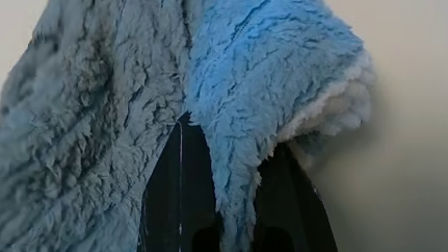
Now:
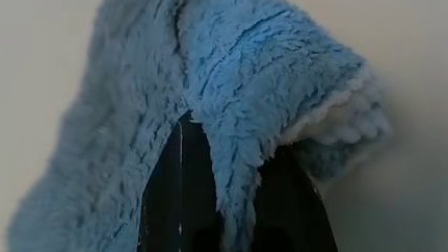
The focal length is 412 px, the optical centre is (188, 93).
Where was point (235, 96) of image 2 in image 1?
moved
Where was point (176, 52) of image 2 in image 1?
moved
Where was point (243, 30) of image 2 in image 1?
moved
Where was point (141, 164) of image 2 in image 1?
moved
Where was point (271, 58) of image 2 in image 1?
moved
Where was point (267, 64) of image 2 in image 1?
moved
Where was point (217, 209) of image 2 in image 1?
on the gripper
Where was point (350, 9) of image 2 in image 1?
out of view
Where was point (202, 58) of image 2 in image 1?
moved
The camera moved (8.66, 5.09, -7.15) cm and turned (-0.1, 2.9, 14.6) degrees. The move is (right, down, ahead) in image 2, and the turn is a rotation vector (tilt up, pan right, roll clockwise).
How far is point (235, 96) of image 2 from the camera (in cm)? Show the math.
In image 1: it moved, so can't triangulate
Depth by eye ≈ 9.7 cm
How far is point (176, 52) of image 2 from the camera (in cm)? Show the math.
In image 1: it moved, so can't triangulate
Depth by eye ≈ 12.2 cm
